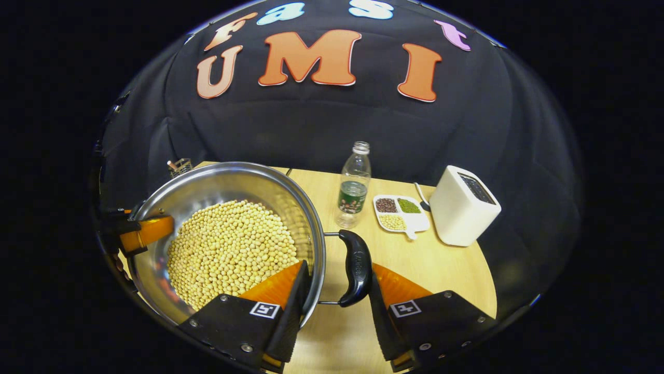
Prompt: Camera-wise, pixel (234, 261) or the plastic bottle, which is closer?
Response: pixel (234, 261)

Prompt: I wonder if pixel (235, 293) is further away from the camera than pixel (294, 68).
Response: no

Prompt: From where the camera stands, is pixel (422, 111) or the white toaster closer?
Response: the white toaster

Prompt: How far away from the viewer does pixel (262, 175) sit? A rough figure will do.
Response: about 19 cm

